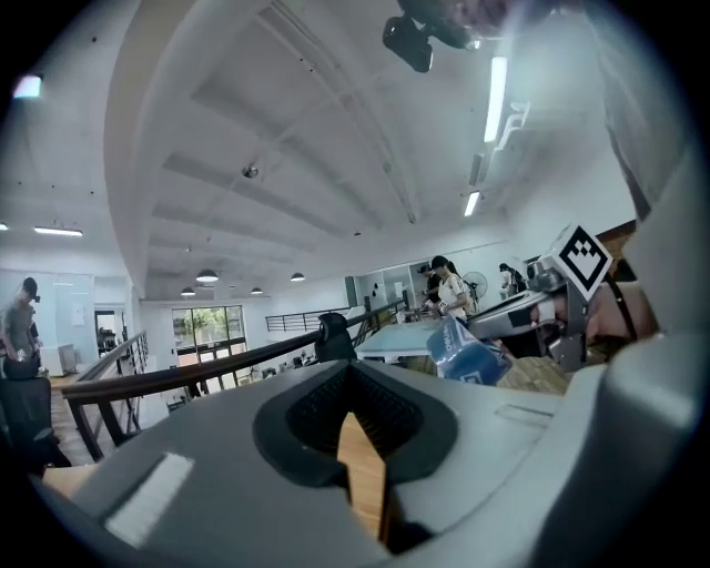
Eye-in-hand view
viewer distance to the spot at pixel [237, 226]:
411.9 centimetres
